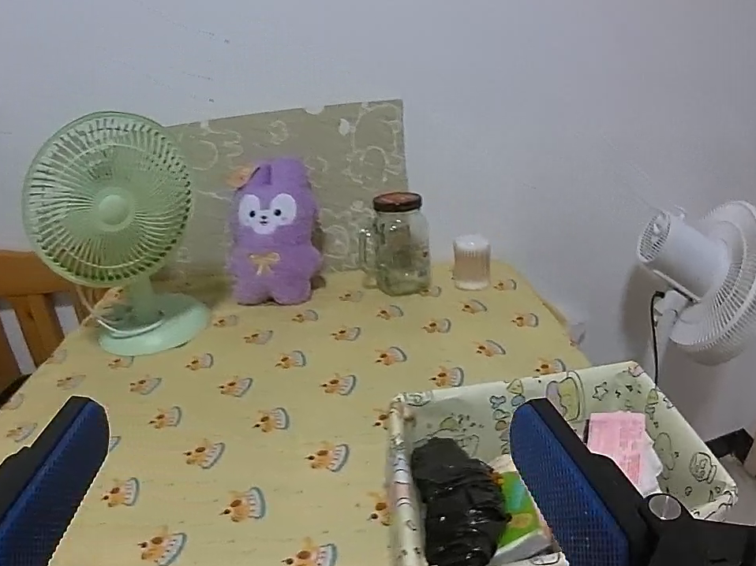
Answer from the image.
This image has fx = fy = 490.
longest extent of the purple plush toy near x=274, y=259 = 0.22 m
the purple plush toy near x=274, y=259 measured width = 0.12 m
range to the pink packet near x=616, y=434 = 0.25 m
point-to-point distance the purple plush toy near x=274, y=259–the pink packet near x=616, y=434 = 0.54 m
